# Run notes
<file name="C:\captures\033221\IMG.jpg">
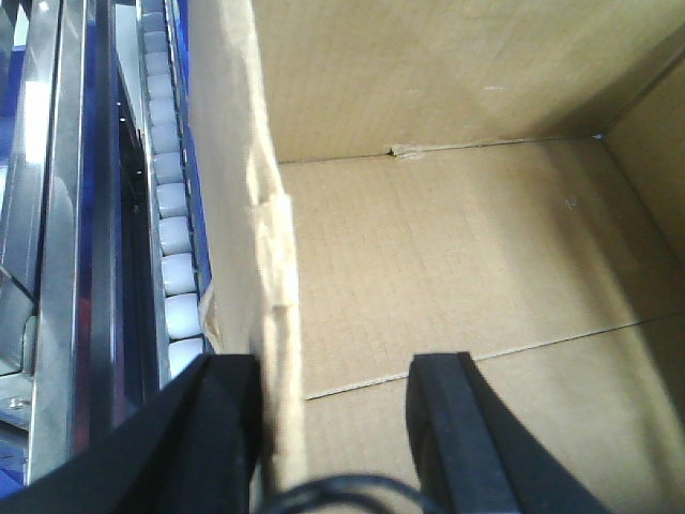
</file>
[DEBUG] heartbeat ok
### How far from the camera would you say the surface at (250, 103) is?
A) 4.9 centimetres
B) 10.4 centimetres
B) 10.4 centimetres

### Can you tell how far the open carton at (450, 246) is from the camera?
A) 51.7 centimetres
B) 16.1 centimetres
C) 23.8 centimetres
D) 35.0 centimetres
D) 35.0 centimetres

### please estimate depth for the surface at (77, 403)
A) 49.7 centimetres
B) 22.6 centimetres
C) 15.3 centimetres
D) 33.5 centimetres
D) 33.5 centimetres

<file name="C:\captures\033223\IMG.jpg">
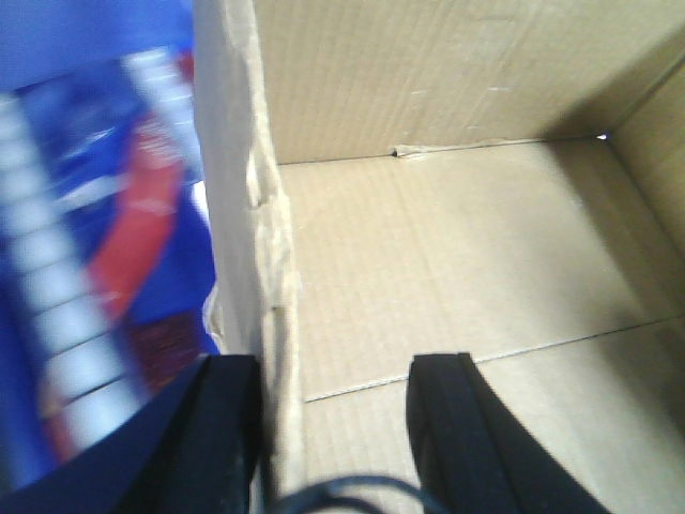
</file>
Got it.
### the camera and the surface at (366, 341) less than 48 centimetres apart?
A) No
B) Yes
B) Yes

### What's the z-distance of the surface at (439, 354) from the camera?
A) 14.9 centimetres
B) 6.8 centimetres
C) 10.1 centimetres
C) 10.1 centimetres

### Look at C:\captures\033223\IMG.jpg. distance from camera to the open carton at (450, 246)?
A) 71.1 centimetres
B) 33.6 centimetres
B) 33.6 centimetres

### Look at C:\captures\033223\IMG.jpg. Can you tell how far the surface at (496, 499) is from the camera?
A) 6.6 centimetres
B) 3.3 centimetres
A) 6.6 centimetres

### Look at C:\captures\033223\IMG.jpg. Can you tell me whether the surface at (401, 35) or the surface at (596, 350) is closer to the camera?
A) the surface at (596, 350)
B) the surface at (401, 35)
B) the surface at (401, 35)

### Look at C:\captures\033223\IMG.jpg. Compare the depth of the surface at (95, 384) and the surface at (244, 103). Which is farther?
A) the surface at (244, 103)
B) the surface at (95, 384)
B) the surface at (95, 384)

